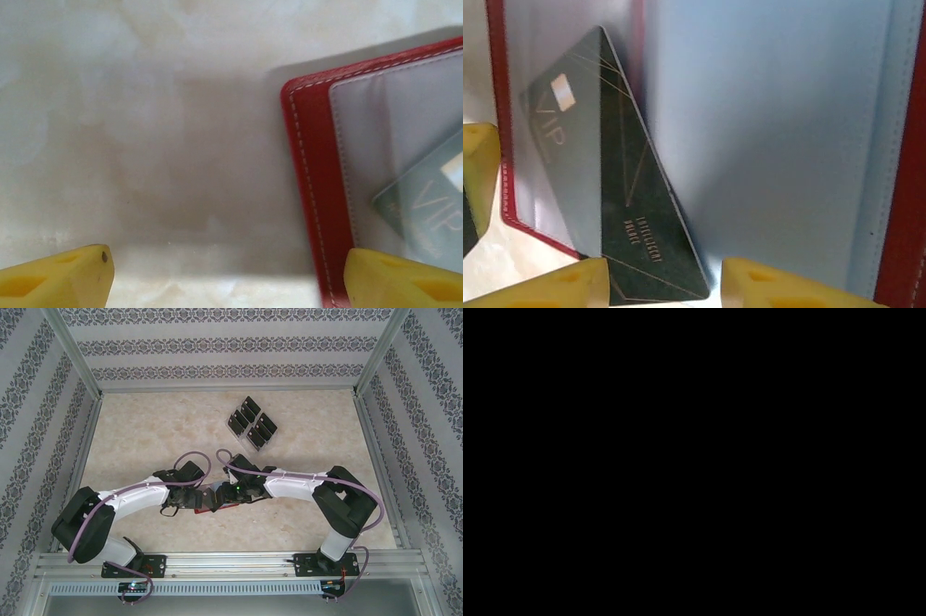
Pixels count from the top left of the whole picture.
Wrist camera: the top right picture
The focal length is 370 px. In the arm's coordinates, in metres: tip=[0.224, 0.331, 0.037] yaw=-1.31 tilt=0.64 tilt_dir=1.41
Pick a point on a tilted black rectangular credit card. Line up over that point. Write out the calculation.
Tilted black rectangular credit card: at (617, 181)
Where the gripper would land: (699, 245)
Gap right in the picture: about -0.028 m
Gap up in the picture: about 0.016 m
Picture right, in the arm's axes = (cos(yaw), sin(yaw)) = (cos(-1.31), sin(-1.31)) = (0.258, -0.966)
Picture up, in the arm's axes = (-sin(yaw), cos(yaw)) = (0.966, 0.258)
Move = gap right * picture right + gap up * picture up = -0.028 * (0.258, -0.966) + 0.016 * (0.966, 0.258) = (0.008, 0.031) m
Target = tip + move = (0.224, 0.331) + (0.008, 0.031) = (0.232, 0.362) m
Distance to move = sqrt(0.008^2 + 0.031^2) = 0.032 m
Lined up to begin with (within 0.02 m)? 0.032 >= 0.02, so no
